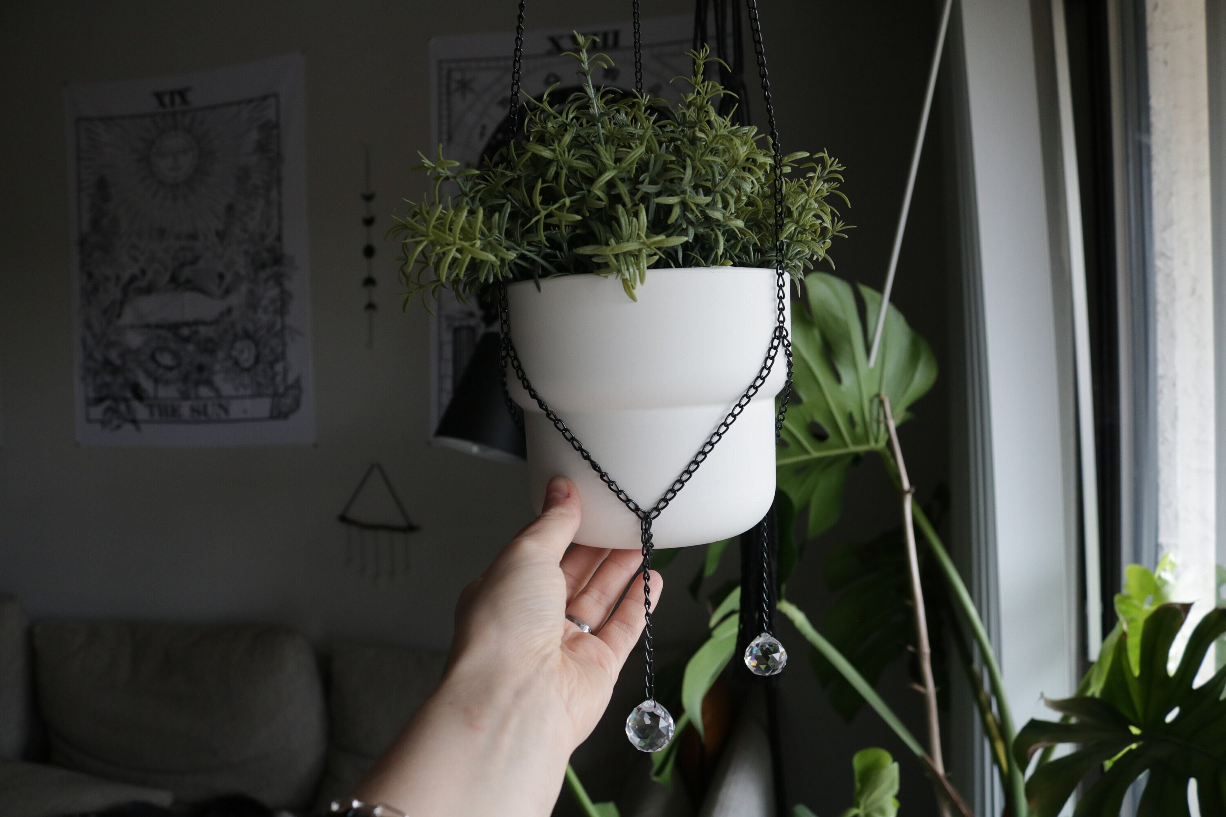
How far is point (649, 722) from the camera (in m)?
0.428
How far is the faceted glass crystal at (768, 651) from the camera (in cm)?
46.2
